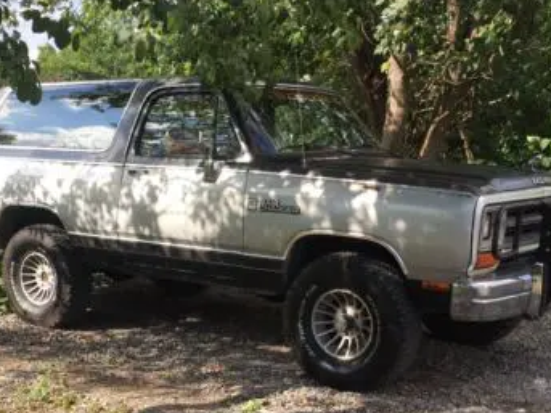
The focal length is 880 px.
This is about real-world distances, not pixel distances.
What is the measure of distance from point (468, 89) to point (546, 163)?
1406 mm

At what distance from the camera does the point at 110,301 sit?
25.2ft

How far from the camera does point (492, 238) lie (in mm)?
4782

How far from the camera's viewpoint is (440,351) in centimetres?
624

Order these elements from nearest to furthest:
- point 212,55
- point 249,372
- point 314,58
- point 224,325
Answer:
point 212,55, point 249,372, point 224,325, point 314,58

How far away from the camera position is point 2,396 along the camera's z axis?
16.0ft

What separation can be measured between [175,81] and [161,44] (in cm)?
28

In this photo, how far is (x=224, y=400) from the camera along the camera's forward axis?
500 cm

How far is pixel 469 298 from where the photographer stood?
470 cm

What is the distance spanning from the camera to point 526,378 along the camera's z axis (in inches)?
223

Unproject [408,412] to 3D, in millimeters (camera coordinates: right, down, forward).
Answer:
(734, 1137, 4875)

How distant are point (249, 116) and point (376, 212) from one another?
1207mm

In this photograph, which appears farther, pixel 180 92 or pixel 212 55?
pixel 180 92

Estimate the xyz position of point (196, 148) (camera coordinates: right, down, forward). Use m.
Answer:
(-0.52, -0.38, 5.78)

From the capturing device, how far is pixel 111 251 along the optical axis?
6205mm

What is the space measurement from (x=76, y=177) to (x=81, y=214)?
0.28m

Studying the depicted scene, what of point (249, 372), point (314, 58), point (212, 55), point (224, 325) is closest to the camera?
point (212, 55)

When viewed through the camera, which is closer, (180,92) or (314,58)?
(180,92)

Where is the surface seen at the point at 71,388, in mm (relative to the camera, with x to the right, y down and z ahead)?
(-1207, 1076, 5070)

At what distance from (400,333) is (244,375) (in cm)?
116

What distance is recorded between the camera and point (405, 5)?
29.4ft

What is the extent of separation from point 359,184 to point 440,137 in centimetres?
634
